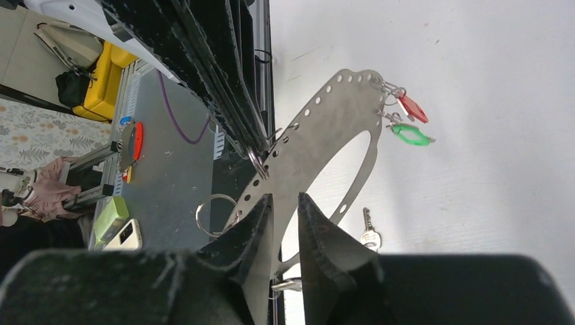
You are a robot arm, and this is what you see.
160 mm forward along the gripper axis — would that still leave it short of the key at pixel [370, 236]? Answer yes or no.
Answer: no
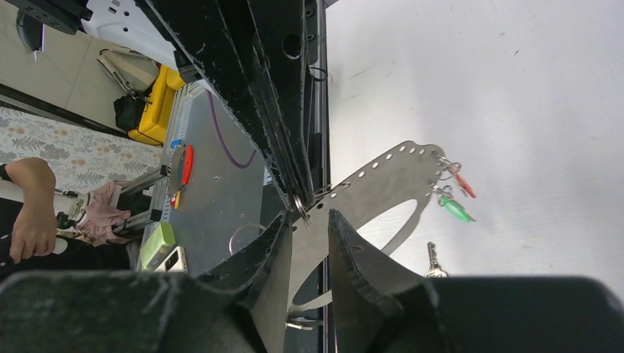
300 mm forward along the gripper axis — would that still leave it short of the green tag? Answer yes or no.
Answer: no
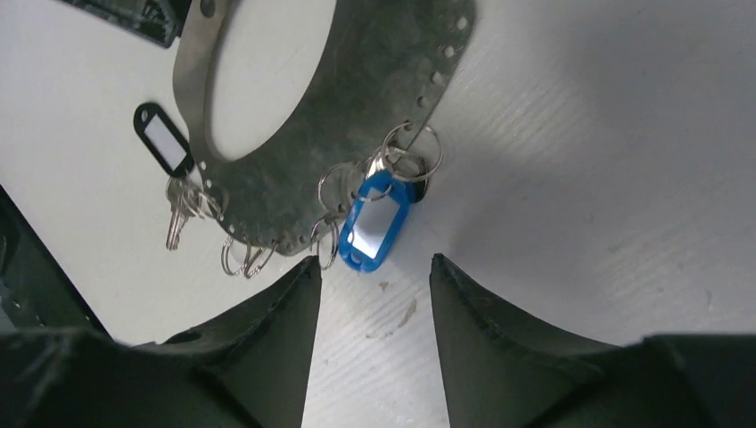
8 mm forward along the gripper axis — would that still leave it short of the blue tag? Answer yes or no.
Answer: yes
